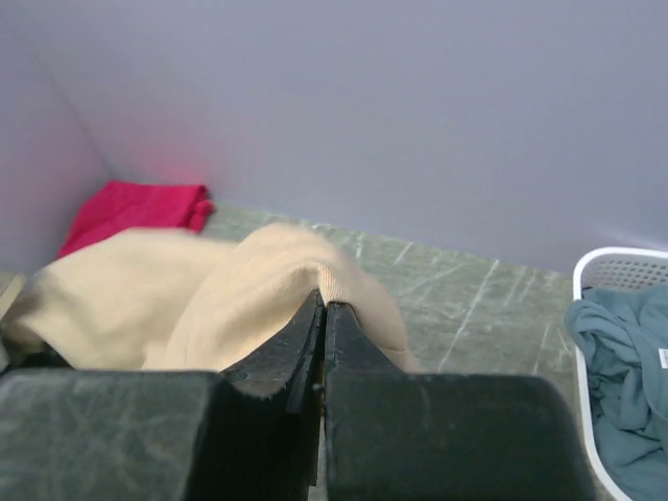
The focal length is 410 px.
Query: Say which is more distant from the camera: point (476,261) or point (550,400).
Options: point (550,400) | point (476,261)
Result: point (476,261)
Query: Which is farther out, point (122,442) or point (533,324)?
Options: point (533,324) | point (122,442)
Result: point (533,324)
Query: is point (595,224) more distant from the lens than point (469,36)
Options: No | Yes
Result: Yes
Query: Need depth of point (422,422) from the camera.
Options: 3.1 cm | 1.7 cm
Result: 3.1 cm
